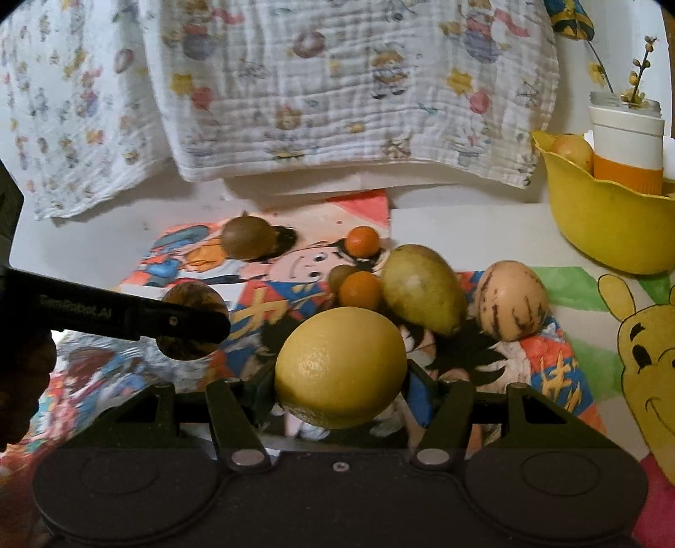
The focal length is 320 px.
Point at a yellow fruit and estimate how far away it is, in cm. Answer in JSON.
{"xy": [343, 364], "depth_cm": 11.2}
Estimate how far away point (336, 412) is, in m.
0.111
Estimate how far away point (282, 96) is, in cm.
29.9
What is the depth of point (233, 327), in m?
0.259
